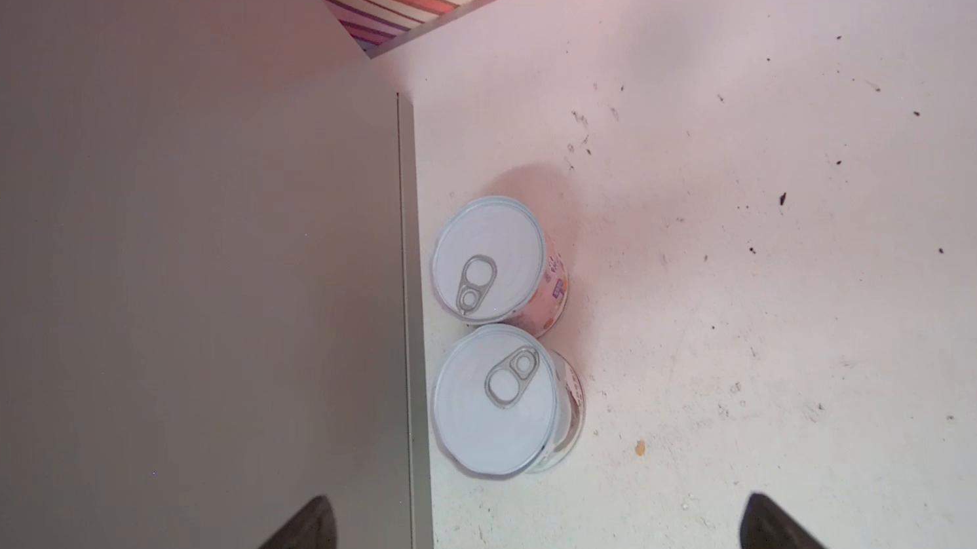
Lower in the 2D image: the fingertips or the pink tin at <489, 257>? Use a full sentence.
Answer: In the 2D image, the fingertips appear lower than the pink tin at <489, 257>.
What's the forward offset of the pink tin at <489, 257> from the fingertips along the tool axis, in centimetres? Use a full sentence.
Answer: The fingertips would draw level with the pink tin at <489, 257> after a forward move of 17 centimetres.
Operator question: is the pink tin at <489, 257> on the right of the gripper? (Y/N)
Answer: N
